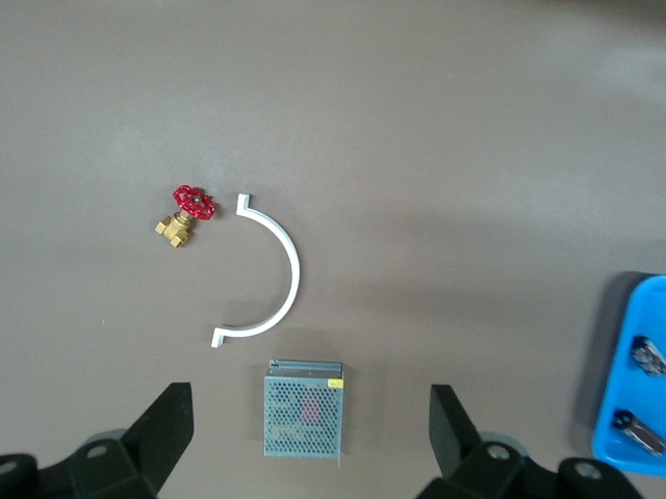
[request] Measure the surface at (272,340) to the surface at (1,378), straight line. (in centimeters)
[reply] 37.2 cm
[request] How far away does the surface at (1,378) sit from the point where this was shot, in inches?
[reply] 21.3 in
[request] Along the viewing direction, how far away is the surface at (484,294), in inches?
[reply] 20.7 in
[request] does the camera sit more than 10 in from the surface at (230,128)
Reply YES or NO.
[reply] YES
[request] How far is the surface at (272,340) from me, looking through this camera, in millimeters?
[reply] 534 mm
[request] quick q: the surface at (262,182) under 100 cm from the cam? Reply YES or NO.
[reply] YES
